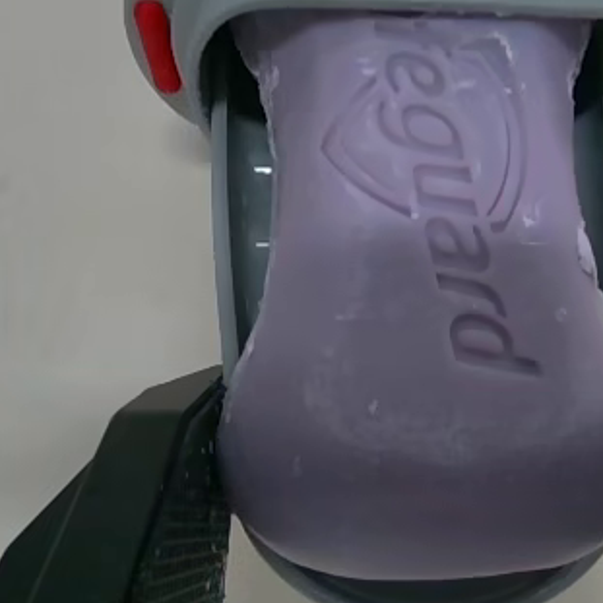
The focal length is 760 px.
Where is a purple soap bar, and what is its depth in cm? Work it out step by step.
Position in the image: (441, 415)
Edges: (435, 578), (451, 18)
Size in the image = sqrt((451 - 435)^2 + (578 - 18)^2) = 560 px
Actual size ≈ 6.0 cm
Depth = focal length * actual size / size in the image = 760 * 6.0 / 560 = 8.1 cm
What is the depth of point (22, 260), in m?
0.121
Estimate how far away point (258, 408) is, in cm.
7.8
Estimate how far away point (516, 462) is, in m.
0.075
